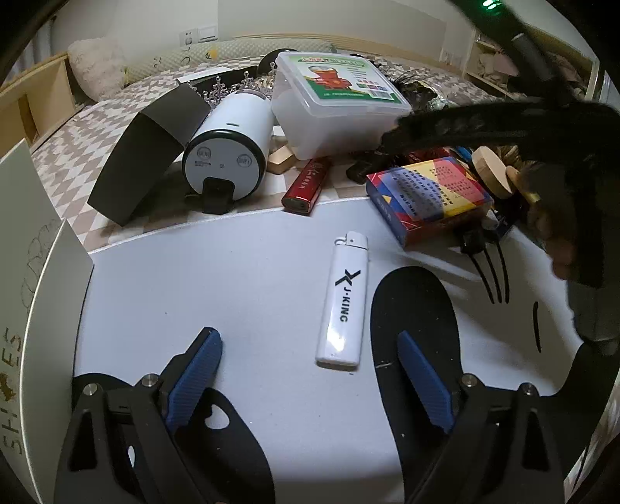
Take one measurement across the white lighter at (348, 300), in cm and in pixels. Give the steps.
Actual size ≈ 2.1 cm
Edge pixels: (325, 297), (365, 303)
Size in pixels = √((365 − 325)² + (303 − 297)²) = 40 px
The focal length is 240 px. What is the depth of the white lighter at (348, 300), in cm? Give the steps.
Distance from the camera = focal length × actual size / size in pixels = 240 × 2.1 / 40 = 12.6 cm
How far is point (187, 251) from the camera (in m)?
0.143
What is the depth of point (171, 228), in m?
0.154
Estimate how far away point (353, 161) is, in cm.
20.6
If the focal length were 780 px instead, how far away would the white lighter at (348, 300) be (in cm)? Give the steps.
Distance from the camera = focal length × actual size / size in pixels = 780 × 2.1 / 40 = 41.0 cm
